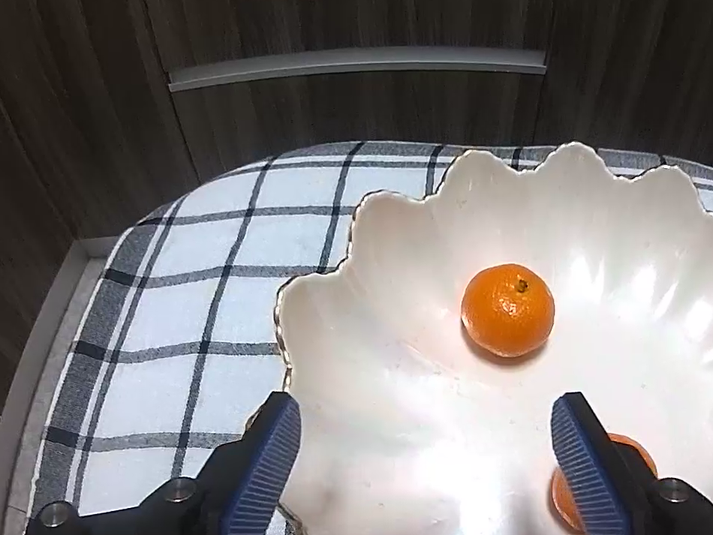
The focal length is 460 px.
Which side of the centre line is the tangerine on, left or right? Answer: right
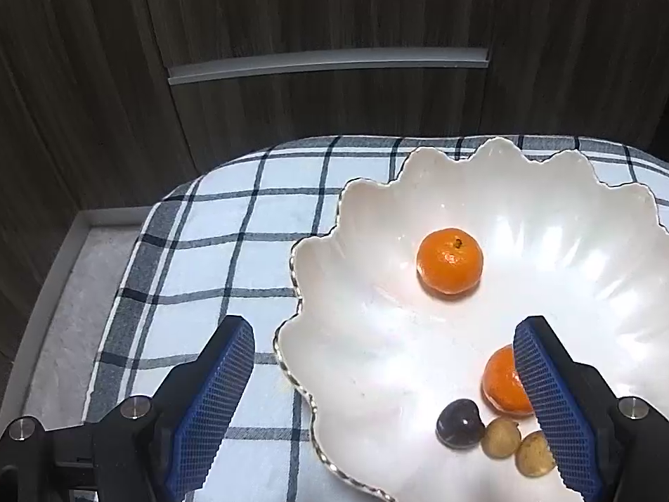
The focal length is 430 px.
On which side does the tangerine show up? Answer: right
